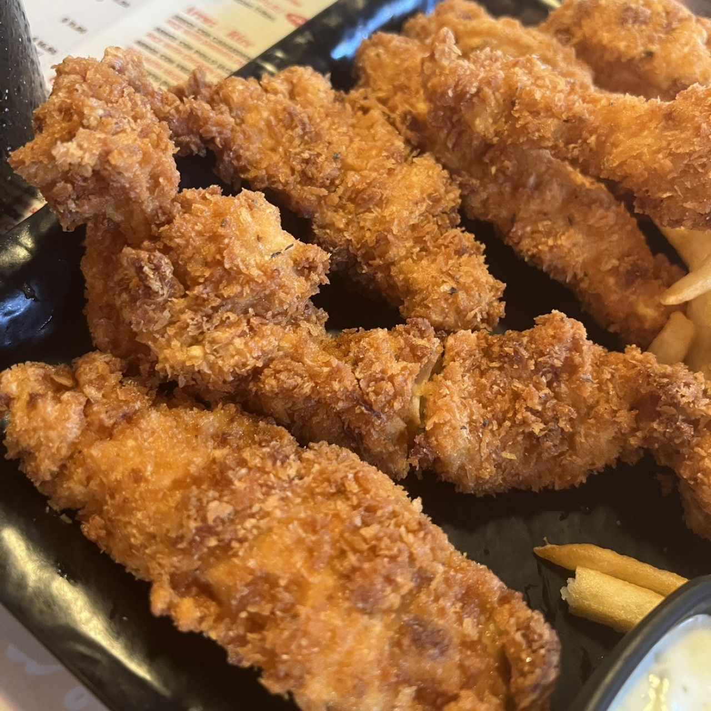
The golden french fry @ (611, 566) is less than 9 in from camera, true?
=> no
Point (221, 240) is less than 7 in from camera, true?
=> no
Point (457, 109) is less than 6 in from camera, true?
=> no
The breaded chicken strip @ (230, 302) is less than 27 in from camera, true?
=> yes
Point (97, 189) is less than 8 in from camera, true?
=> no
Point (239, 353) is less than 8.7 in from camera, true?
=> no
